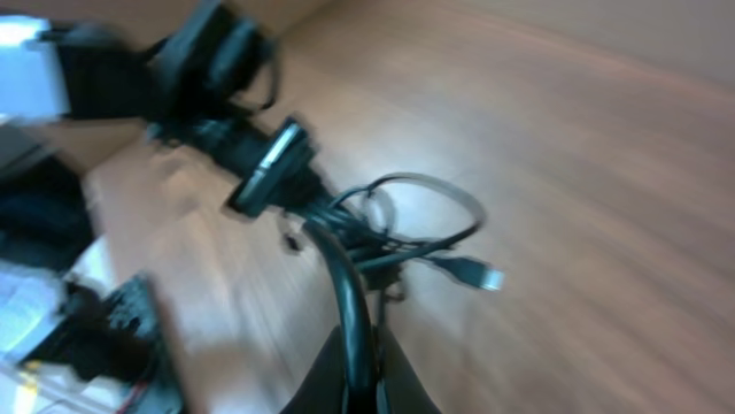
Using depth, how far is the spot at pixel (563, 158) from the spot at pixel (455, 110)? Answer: Around 6.9 in
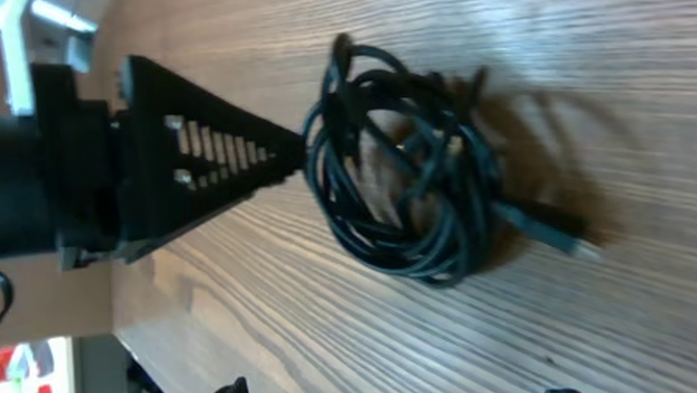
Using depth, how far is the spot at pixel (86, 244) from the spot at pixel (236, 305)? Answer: Around 11.9 in
